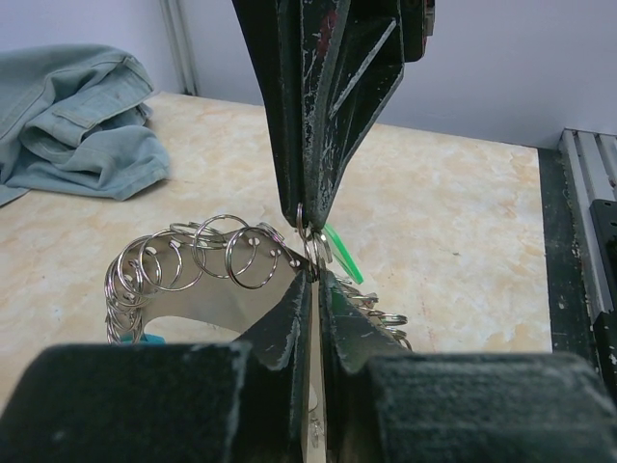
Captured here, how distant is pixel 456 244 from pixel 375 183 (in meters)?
0.139

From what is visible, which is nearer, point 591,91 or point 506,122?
point 591,91

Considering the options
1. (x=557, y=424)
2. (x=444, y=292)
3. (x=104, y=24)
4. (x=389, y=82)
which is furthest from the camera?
(x=104, y=24)

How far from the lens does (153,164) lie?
482 mm

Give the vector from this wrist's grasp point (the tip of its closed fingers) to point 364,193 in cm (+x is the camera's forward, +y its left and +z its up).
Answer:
(32.6, -6.4, 6.8)

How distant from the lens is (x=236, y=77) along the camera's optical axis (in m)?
0.775

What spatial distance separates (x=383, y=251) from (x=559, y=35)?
0.434 m

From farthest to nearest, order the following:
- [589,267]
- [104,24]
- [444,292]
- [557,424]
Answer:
[104,24] > [589,267] > [444,292] > [557,424]

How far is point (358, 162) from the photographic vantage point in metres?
0.534

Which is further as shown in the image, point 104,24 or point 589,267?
point 104,24

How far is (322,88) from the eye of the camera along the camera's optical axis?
0.373 ft

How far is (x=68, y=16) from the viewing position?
56.6cm

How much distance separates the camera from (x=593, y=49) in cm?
52.8

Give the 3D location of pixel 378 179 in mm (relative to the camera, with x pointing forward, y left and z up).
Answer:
(499, -86, 69)

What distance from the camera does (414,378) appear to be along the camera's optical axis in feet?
0.106

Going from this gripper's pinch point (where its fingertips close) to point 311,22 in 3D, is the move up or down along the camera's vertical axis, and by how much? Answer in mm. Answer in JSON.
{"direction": "up", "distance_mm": 77}

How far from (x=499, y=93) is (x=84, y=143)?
0.615 meters

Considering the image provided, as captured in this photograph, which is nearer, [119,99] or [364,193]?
[364,193]

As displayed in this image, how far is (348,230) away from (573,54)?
0.440 meters

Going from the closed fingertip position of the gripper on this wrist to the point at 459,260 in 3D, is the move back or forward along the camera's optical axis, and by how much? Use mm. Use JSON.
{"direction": "forward", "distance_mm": 230}

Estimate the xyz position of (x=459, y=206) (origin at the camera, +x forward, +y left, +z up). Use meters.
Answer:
(0.449, -0.175, 0.030)

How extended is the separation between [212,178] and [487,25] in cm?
46.3

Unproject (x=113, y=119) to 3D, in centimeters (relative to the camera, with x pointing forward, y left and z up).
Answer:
(52.5, 28.2, 15.9)

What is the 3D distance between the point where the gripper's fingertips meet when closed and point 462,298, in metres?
0.239

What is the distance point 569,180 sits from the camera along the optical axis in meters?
0.507

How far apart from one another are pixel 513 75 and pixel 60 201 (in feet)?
2.211

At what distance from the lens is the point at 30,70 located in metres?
0.476
